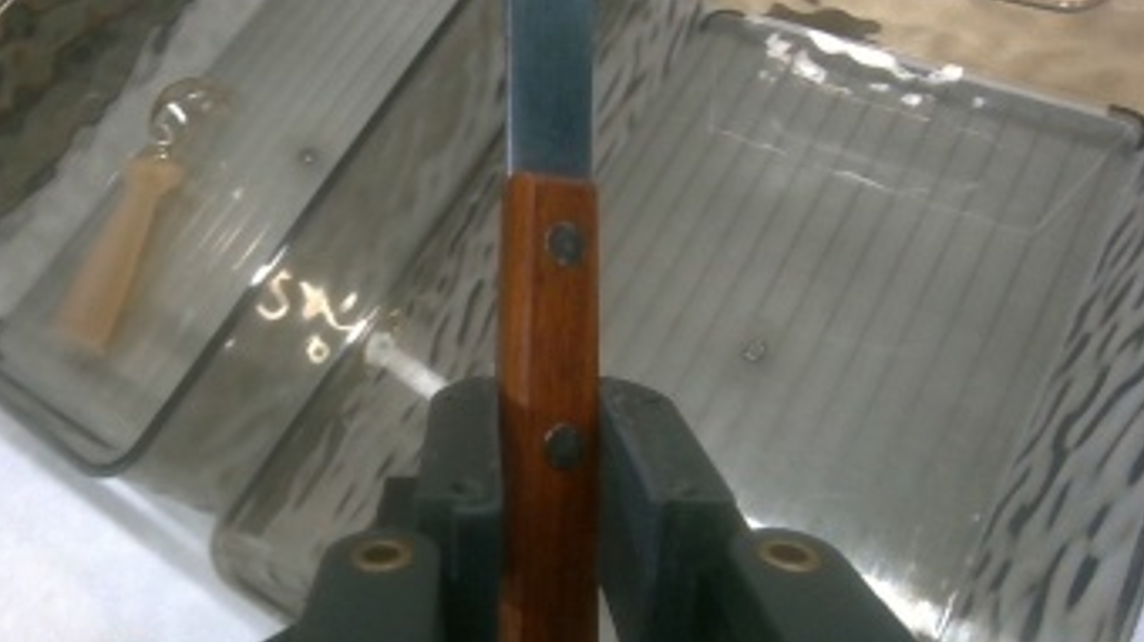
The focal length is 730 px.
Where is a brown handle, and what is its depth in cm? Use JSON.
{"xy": [92, 307], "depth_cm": 26.2}
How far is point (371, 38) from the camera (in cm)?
30.7
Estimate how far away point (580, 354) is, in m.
0.086
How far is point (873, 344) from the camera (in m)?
0.221
